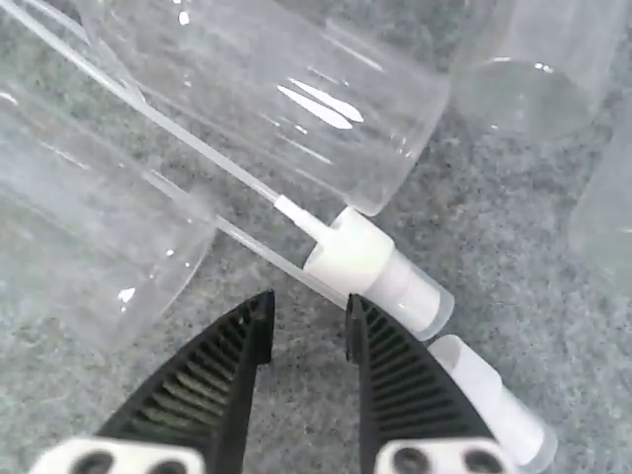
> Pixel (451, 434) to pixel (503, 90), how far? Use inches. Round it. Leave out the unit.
5
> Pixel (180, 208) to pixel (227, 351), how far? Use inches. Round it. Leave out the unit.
2
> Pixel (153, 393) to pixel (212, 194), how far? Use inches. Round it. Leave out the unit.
3
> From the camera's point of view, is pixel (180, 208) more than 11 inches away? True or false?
false
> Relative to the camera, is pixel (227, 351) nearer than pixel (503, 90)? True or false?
true
